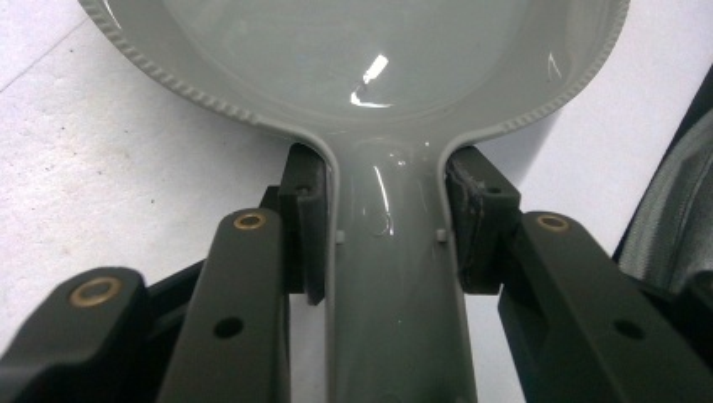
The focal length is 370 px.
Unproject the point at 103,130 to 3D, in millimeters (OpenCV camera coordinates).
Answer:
(-82, -23, 117)

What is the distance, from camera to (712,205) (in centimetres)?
21.9

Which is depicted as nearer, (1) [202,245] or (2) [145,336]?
(2) [145,336]

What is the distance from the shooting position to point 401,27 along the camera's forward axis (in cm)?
13.0

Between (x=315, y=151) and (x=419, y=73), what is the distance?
54 millimetres

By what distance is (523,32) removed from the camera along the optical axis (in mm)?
134

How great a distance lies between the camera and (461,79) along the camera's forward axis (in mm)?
128

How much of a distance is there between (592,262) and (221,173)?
0.104 metres

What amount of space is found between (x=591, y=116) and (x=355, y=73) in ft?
0.316

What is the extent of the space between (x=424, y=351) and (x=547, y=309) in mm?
30

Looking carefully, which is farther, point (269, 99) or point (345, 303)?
point (269, 99)

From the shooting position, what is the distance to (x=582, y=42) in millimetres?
116

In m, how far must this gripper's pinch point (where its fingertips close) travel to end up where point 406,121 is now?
0.025

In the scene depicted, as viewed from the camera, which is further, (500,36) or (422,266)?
(500,36)

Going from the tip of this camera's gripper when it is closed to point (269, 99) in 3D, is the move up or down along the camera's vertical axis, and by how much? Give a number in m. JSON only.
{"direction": "up", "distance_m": 0.028}

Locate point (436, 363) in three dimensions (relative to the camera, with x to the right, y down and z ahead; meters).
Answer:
(0.018, 0.036, 0.080)

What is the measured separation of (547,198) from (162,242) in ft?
0.436

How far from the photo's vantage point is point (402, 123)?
115mm

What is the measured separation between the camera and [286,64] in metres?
0.121

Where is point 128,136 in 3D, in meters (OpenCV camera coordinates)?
(-0.074, -0.021, 0.117)

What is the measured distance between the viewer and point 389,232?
9.3 centimetres

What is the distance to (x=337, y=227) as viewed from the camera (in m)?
0.092

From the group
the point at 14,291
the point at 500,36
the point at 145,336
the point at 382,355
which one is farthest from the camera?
the point at 500,36

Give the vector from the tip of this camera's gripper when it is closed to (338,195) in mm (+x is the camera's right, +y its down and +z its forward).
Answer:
(-9, 3, -14)

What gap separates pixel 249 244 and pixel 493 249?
0.172ft

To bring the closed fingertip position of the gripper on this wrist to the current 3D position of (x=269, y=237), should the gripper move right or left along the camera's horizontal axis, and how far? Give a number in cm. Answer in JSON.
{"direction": "left", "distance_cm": 2.2}

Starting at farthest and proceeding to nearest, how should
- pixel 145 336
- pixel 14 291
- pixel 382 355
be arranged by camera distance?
pixel 14 291 > pixel 382 355 > pixel 145 336
